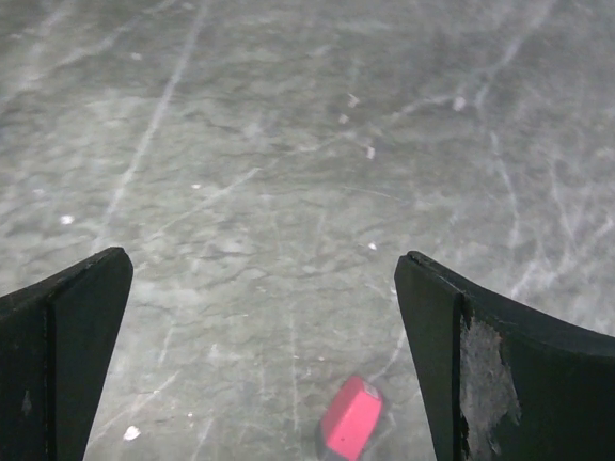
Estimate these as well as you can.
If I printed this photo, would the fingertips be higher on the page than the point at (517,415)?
yes
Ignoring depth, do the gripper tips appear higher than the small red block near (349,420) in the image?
yes
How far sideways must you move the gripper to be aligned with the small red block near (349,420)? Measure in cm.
4.8 cm to the right
